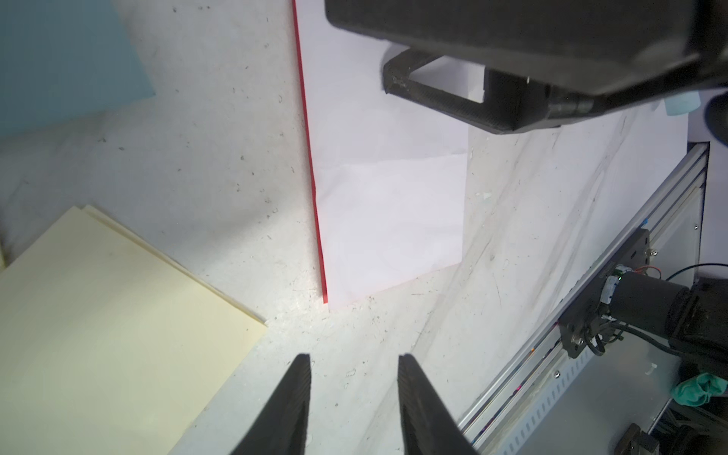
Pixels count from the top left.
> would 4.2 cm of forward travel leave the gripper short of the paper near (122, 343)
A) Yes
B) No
B
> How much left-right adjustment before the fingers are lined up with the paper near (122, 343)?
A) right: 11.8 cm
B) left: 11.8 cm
B
